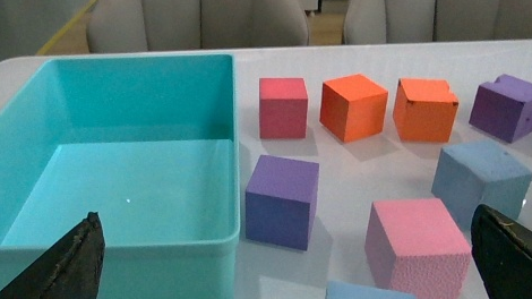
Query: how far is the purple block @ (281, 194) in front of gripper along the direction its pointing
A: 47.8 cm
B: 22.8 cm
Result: B
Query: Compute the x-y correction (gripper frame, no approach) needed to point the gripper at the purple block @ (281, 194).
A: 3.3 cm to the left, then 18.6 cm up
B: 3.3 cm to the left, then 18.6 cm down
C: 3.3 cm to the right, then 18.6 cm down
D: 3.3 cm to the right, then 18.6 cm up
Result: C
